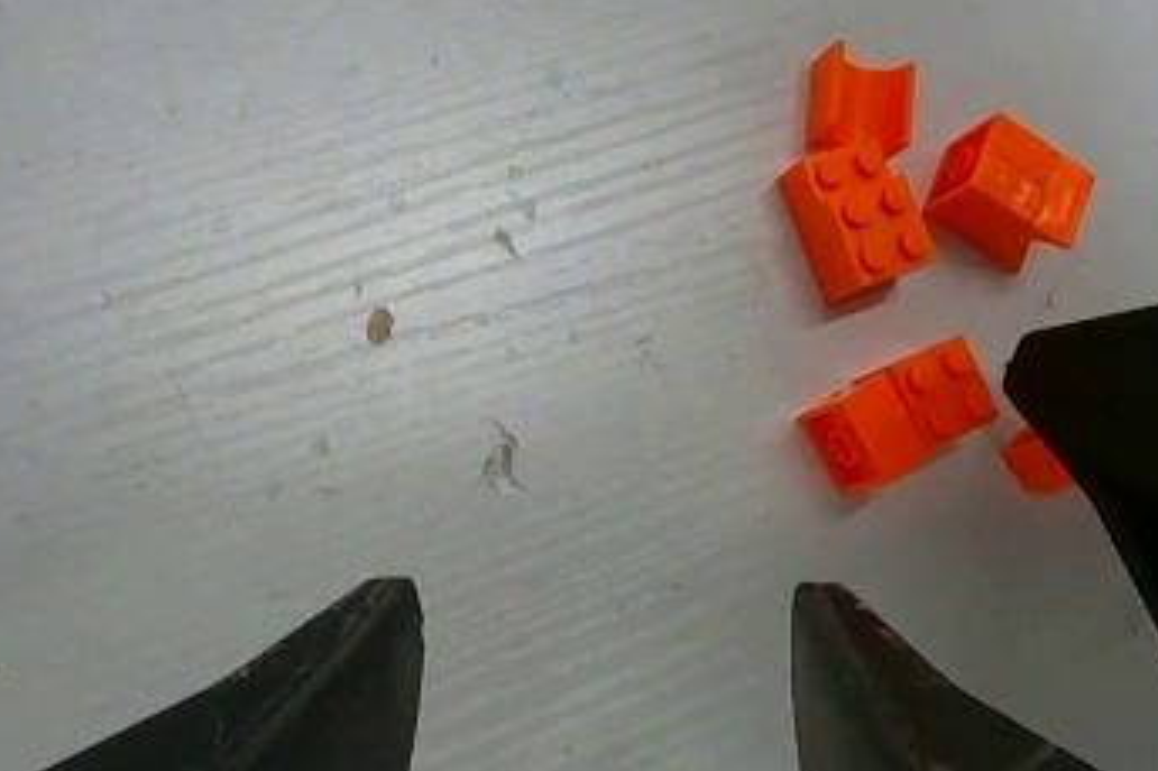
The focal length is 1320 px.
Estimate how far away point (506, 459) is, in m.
0.203
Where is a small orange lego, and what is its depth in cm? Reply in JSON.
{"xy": [1008, 193], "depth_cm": 22.6}
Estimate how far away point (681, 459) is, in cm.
21.3
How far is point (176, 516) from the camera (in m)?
0.184
